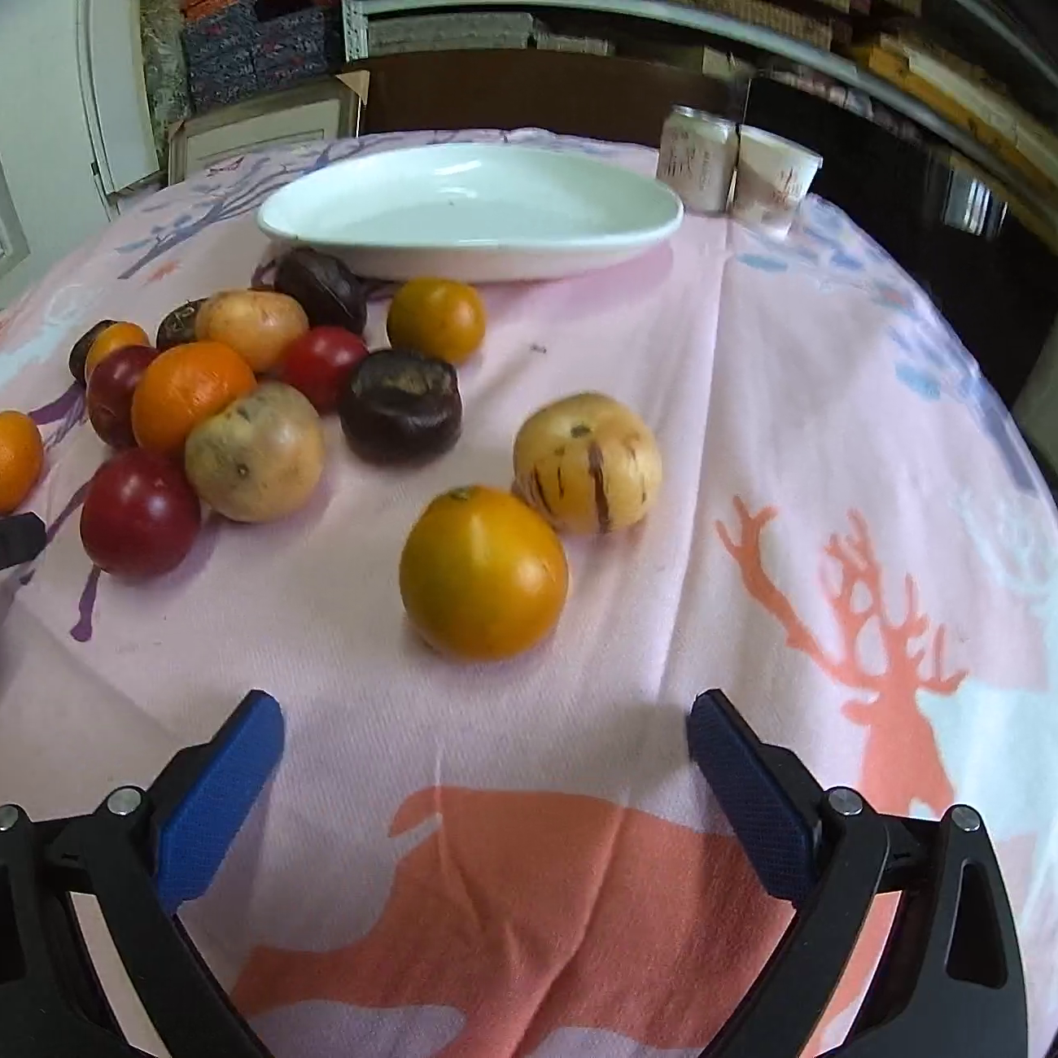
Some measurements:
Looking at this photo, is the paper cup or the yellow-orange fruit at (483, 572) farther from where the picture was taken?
the paper cup
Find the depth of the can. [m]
0.279 meters
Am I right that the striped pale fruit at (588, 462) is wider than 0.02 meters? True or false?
true
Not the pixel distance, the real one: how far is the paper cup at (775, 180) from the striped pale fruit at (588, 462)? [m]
0.366 meters
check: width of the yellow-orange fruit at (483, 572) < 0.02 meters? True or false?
false
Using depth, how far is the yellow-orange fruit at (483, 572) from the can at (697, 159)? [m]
0.401 meters
